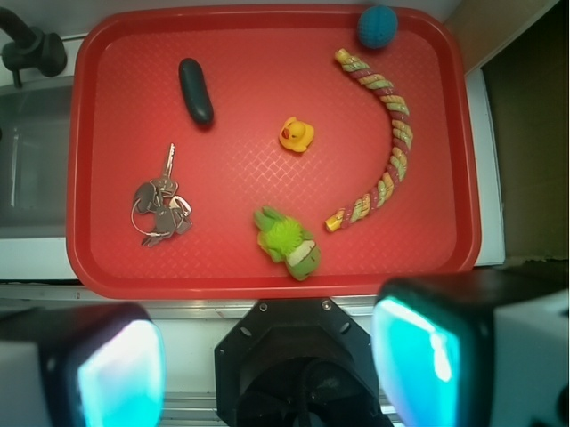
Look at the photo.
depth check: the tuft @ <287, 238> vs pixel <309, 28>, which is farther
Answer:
pixel <309, 28>
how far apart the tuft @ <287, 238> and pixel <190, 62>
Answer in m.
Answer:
0.198 meters
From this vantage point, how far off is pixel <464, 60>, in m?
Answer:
0.287 meters
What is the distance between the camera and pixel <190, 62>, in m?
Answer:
0.285 meters
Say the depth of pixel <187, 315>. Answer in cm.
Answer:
28.4 centimeters
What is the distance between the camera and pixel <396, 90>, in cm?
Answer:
29.0 centimeters
